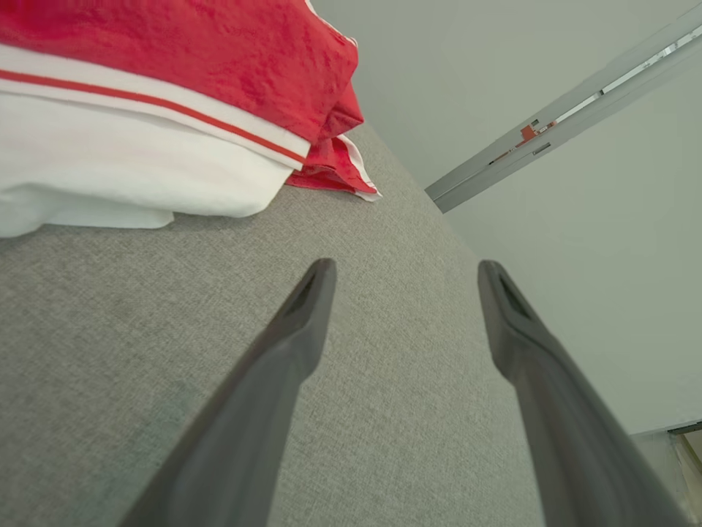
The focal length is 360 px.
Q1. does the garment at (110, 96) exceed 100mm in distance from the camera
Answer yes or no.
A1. Yes

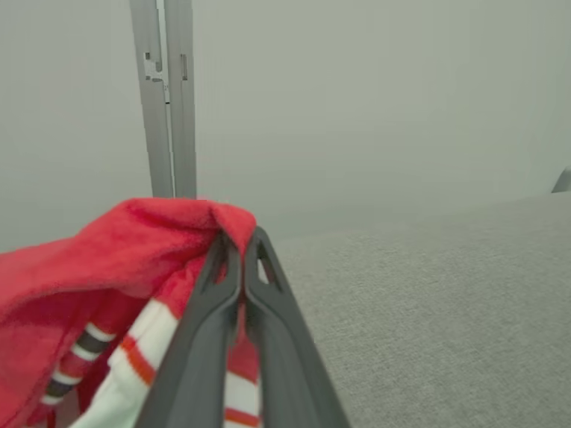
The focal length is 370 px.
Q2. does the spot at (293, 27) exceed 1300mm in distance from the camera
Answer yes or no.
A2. No

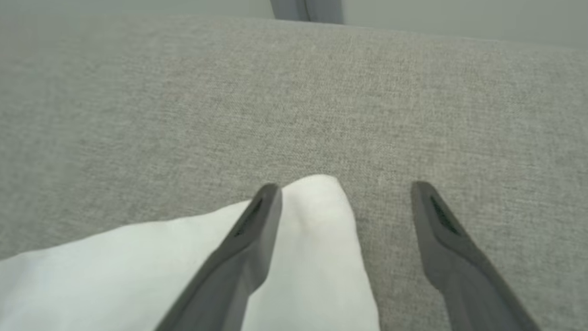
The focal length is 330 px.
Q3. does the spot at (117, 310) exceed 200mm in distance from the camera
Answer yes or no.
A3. No

